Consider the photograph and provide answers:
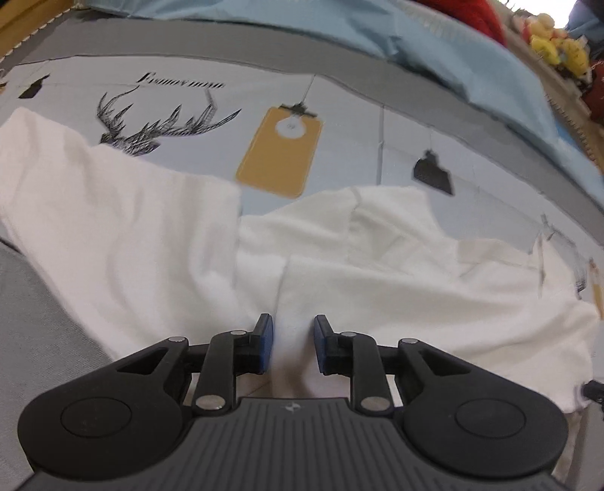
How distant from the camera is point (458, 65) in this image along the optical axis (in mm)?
369

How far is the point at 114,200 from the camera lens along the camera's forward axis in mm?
201

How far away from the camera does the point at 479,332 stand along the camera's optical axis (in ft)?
0.644

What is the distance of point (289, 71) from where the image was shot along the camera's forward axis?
0.314 meters

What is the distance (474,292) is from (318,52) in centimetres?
39.5

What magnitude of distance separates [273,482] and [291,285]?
137mm

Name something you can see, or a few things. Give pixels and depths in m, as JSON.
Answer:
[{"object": "light blue blanket", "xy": [433, 49], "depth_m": 0.360}, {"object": "patterned bed sheet", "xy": [279, 150], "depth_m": 0.252}, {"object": "white garment", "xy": [377, 272], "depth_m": 0.179}]

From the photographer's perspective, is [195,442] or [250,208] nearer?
[195,442]

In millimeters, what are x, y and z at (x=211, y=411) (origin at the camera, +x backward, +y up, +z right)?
(-57, -37, -20)

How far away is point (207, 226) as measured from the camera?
19.0cm

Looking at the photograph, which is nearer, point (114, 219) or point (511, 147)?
point (114, 219)

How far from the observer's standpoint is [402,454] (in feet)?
0.140

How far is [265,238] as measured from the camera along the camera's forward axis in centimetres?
20.0

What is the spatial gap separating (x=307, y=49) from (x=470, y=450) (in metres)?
0.476

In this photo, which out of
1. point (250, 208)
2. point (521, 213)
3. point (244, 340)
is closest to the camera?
point (244, 340)

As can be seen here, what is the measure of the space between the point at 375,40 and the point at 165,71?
35.3cm

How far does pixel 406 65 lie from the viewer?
0.389m

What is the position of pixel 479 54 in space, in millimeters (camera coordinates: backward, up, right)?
(-346, 381, 353)
